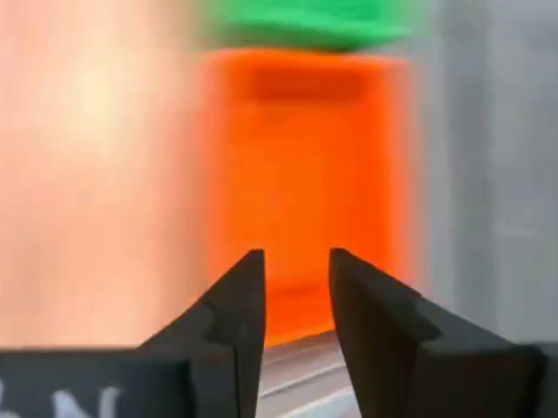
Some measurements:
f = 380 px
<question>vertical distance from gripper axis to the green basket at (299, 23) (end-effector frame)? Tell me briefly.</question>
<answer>Roughly 3.3 inches up.</answer>
